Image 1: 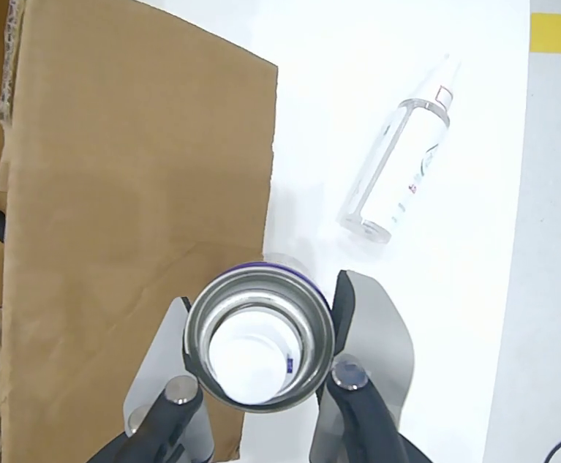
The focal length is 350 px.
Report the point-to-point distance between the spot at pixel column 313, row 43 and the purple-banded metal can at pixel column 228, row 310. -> 27.3 cm
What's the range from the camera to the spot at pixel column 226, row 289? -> 9.9 cm
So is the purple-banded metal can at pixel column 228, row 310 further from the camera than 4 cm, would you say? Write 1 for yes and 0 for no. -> 1
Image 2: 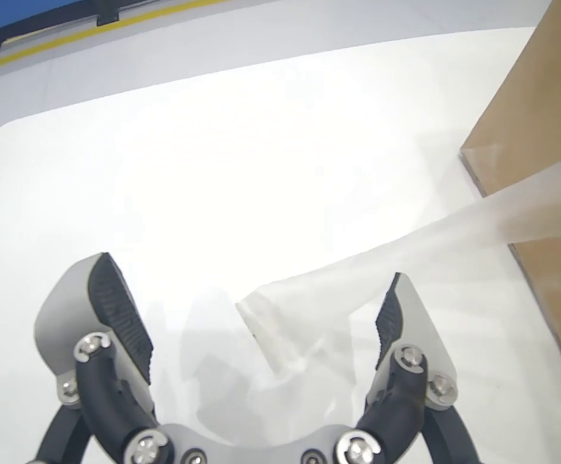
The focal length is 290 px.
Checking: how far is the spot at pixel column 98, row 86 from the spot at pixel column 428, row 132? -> 163.9 cm
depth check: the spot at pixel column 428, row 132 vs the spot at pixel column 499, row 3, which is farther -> the spot at pixel column 499, row 3
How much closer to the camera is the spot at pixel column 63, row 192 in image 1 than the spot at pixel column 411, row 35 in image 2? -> 134.9 cm
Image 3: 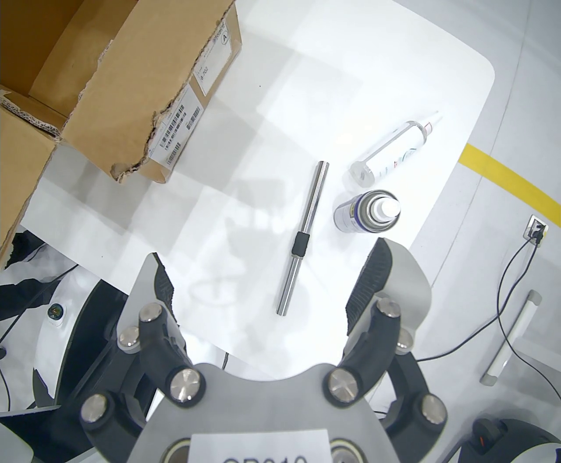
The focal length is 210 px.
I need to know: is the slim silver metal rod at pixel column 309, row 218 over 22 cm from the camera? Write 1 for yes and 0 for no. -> 1
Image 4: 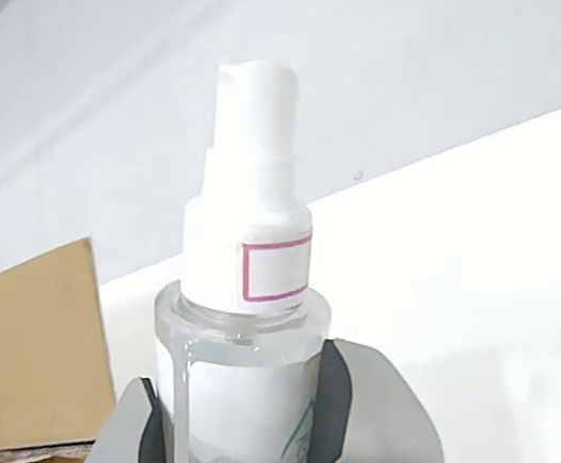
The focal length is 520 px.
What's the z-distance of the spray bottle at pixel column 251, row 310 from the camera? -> 9.6 cm
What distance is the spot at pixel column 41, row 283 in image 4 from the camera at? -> 32.2 cm
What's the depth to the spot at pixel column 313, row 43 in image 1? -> 30.3 cm
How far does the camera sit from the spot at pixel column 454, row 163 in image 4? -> 38.1 cm
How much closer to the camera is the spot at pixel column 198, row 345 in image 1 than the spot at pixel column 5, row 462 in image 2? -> 3.4 cm
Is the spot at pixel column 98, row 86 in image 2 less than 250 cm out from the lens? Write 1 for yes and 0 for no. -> 1
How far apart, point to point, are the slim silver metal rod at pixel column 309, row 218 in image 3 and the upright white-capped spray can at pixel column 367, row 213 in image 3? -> 10.2 cm
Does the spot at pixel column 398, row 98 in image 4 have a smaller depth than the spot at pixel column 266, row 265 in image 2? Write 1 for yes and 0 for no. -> 0
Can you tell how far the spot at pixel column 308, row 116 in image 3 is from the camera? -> 30.4 cm
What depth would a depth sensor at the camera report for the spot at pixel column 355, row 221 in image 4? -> 41.2 cm
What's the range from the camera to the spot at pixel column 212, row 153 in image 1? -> 20.0 cm
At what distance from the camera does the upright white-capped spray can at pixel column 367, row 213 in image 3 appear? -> 21.1 cm
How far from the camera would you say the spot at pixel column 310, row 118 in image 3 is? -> 30.4 cm
